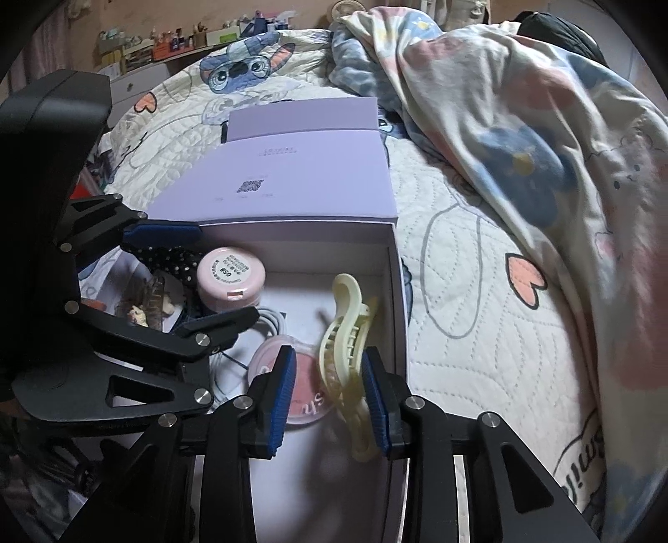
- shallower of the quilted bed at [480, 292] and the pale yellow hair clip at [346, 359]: pale yellow hair clip
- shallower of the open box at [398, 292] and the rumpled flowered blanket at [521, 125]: open box
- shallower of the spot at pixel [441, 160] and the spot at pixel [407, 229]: spot at pixel [407, 229]
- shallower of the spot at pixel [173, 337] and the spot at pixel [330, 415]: spot at pixel [173, 337]
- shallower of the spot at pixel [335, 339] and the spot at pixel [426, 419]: spot at pixel [426, 419]
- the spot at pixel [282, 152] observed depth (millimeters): 244
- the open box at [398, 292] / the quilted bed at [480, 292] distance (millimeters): 100
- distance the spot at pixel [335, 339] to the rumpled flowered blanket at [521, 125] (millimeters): 316
